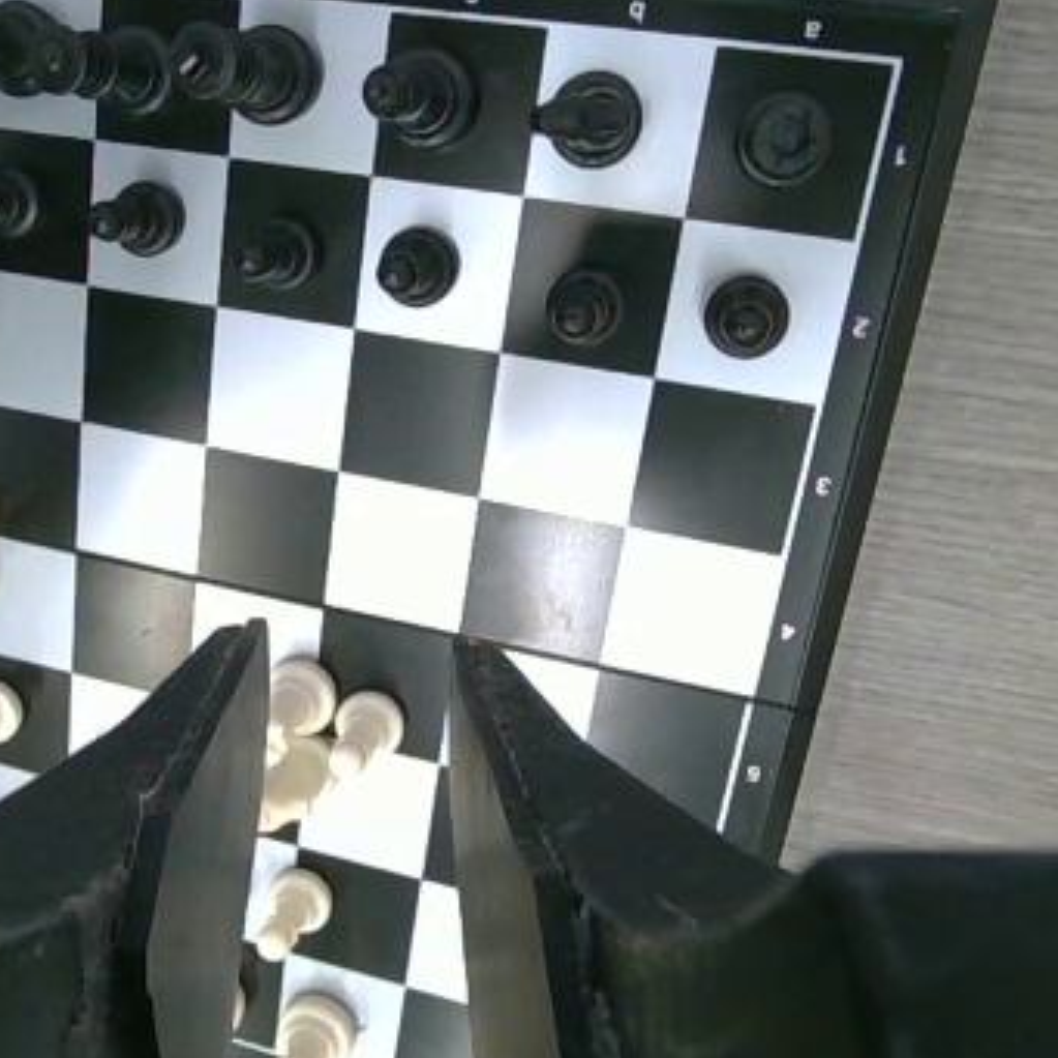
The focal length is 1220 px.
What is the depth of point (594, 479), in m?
0.25
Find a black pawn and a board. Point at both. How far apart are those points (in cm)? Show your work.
Black pawn: at (420, 259), depth ≈ 24.3 cm
Board: at (364, 473), depth ≈ 26.6 cm
Difference across the image ≈ 4.3 cm
Depth difference = 26.6 − 24.3 = 2.3 cm
Distance = √(difference across the image² + depth difference²) = √(4.3² + 2.3²) = 4.9 cm
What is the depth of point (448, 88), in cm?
22.8
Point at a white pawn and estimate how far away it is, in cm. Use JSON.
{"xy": [318, 1031], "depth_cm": 30.2}
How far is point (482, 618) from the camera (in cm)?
26.7
